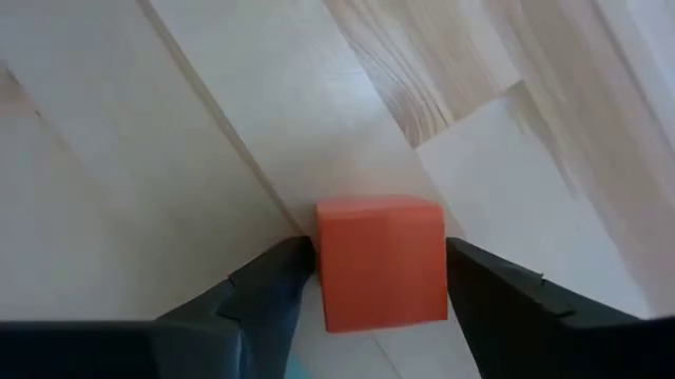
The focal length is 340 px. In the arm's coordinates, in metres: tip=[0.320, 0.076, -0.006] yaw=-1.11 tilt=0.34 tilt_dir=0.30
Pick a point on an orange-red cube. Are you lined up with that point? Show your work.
Orange-red cube: at (380, 263)
Where the gripper would land: (374, 250)
Gap right in the picture ≈ -0.003 m
Gap up in the picture ≈ 0.001 m
Picture right, in the arm's axes = (cos(yaw), sin(yaw)) = (cos(-1.11), sin(-1.11)) = (0.445, -0.896)
Picture up, in the arm's axes = (-sin(yaw), cos(yaw)) = (0.896, 0.445)
Move = gap right × picture right + gap up × picture up = -0.003 × (0.445, -0.896) + 0.001 × (0.896, 0.445) = (0.000, 0.003) m
Goal = tip + move = (0.320, 0.076) + (0.000, 0.003) = (0.320, 0.079) m
Distance to move = √(0.000² + 0.003²) = 0.003 m
Lined up (within 0.02 m)? 0.003 < 0.02, so yes
